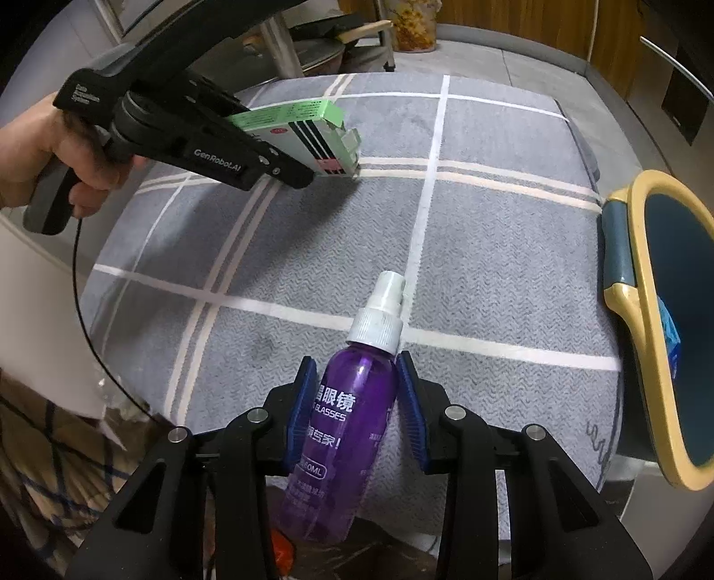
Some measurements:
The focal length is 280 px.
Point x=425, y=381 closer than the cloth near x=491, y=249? yes
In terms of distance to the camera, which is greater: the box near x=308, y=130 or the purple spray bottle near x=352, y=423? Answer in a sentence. That would be the box.
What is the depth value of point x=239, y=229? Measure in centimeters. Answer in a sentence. The camera is 18.4 centimetres from point x=239, y=229.
